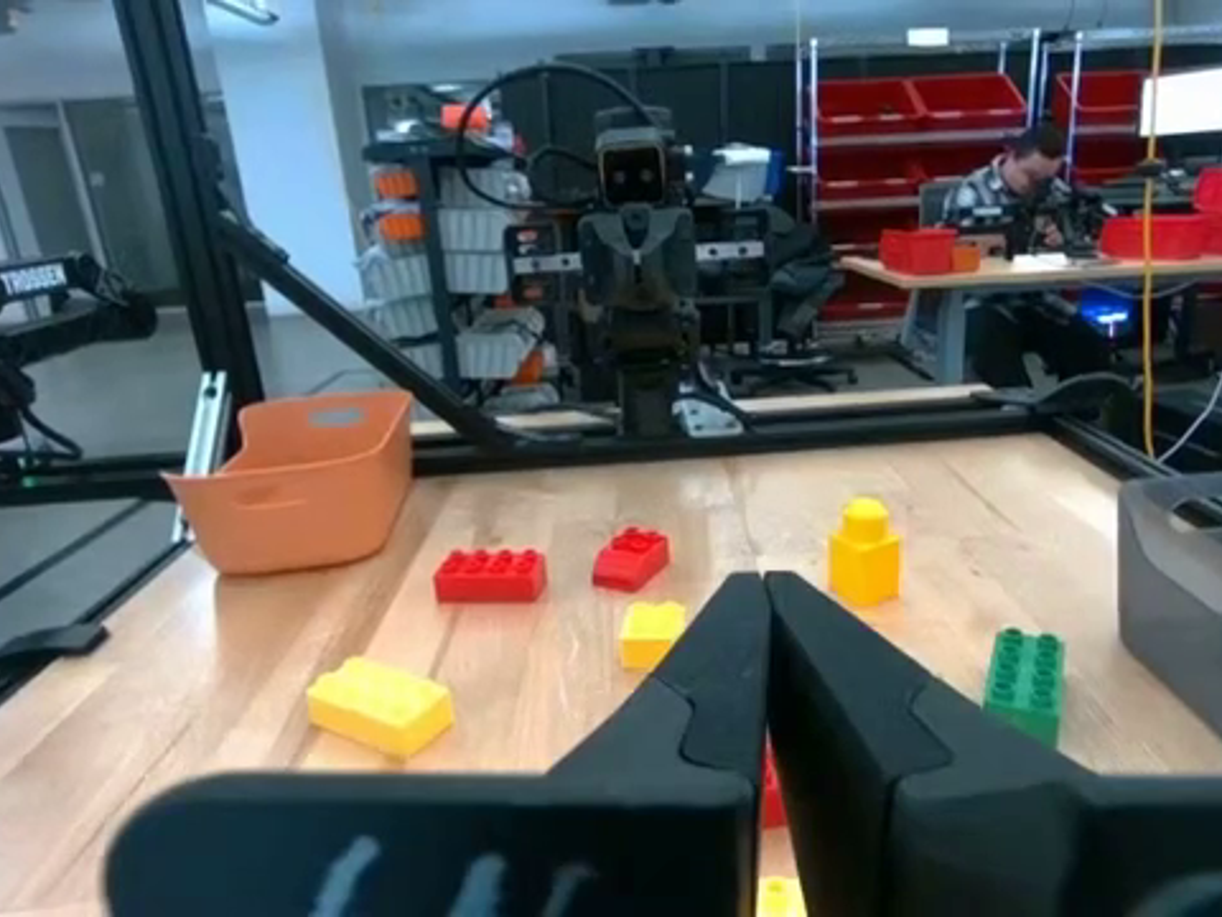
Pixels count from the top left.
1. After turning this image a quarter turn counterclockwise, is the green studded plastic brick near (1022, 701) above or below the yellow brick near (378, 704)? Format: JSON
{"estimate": "above"}
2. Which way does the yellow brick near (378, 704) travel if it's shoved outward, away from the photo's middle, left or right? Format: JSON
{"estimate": "left"}
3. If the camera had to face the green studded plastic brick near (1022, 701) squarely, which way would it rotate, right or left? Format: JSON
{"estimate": "right"}
